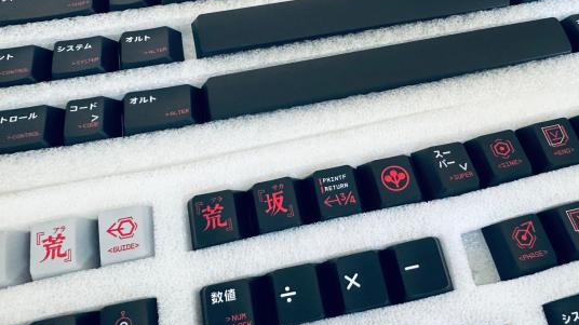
required jaw opening for the gray keycap near column 64, row 246 (mm): 20
the gray keycap near column 64, row 246 vs the black keycap near column 382, row 67 nearer camera: gray keycap
the black keycap near column 382, row 67 to the gray keycap near column 64, row 246 dist (mm): 109
